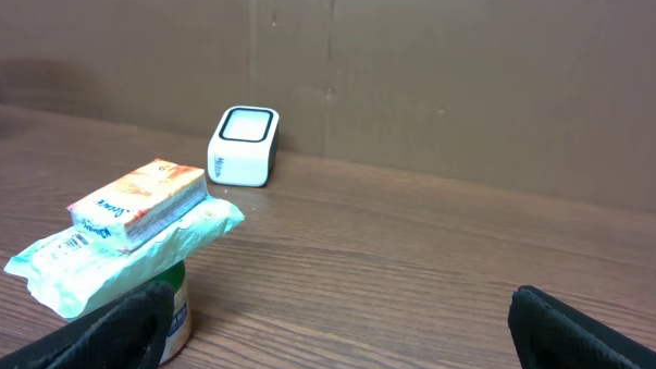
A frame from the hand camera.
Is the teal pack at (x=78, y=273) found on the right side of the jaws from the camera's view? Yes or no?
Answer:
no
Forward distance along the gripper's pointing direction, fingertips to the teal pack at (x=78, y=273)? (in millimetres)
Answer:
89 mm
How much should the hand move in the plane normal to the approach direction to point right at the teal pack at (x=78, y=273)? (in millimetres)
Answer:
left: 155 mm and down: 68 mm
